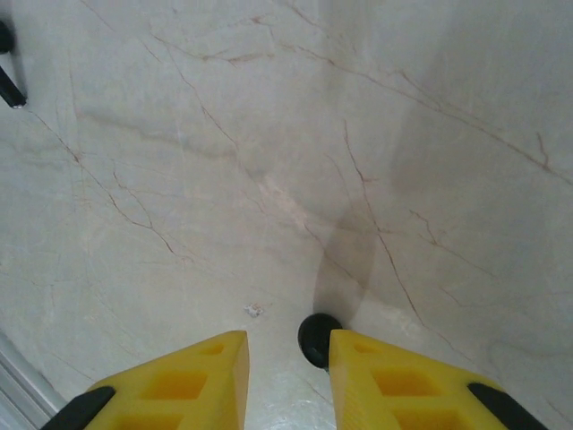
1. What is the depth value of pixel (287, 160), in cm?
Roughly 10.0 cm.
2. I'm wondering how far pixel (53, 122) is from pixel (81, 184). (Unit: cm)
2.5 cm or so.
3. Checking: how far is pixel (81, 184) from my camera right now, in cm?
Depth: 13.8 cm.
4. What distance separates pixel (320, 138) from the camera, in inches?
The depth is 3.7 in.
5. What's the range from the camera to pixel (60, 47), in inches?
4.7 in from the camera.
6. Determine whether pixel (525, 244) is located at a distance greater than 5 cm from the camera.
Yes
